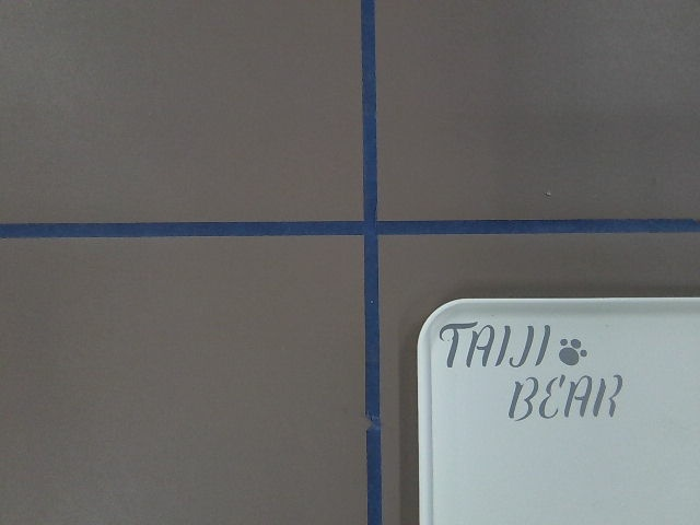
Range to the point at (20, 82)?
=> about 14.0 inches
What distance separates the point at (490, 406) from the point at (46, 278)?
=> about 12.7 inches
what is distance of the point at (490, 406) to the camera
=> about 13.9 inches
